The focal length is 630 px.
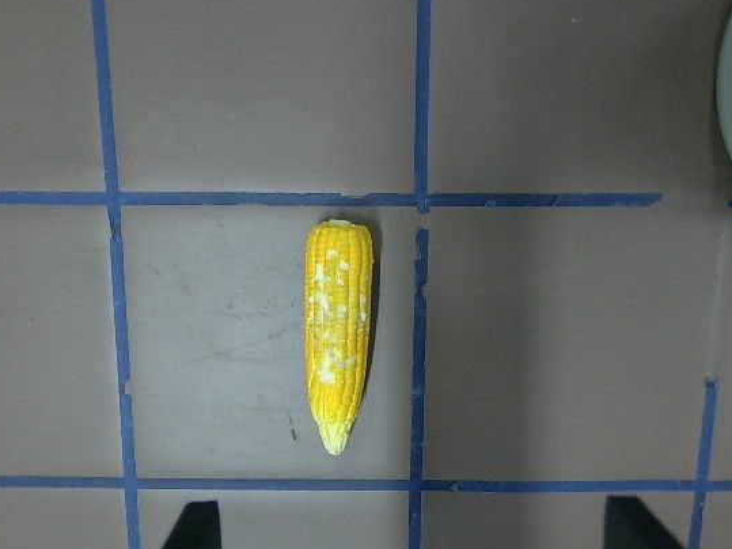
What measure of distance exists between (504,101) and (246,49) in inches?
7.64

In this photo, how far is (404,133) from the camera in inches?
18.74

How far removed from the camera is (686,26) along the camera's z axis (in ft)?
1.527

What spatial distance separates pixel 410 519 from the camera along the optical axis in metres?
0.529

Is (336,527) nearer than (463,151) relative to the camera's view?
No

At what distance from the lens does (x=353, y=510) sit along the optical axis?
1.731 feet

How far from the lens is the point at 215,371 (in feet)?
1.662

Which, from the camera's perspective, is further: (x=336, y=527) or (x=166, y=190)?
(x=336, y=527)

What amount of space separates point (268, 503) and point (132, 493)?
114 mm

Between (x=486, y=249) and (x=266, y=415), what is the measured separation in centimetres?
22.2

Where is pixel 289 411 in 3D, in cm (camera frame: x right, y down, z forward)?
(-6.2, 11.2, 51.3)

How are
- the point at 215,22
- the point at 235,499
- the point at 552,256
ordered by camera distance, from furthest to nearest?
the point at 235,499
the point at 552,256
the point at 215,22

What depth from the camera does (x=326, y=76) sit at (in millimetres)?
469

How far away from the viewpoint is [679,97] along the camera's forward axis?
474mm

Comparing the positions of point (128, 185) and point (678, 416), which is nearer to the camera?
point (128, 185)

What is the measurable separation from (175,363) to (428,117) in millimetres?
277

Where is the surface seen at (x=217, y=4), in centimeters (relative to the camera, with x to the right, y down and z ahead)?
(-10.7, -19.5, 45.9)

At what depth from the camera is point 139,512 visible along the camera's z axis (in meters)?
0.527

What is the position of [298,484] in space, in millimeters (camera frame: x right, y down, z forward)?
(-57, 176, 524)

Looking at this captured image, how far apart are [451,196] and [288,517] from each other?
0.981 ft

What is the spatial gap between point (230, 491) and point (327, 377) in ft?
0.502

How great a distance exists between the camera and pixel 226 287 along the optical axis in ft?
1.624

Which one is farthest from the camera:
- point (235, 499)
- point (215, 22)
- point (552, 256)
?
point (235, 499)
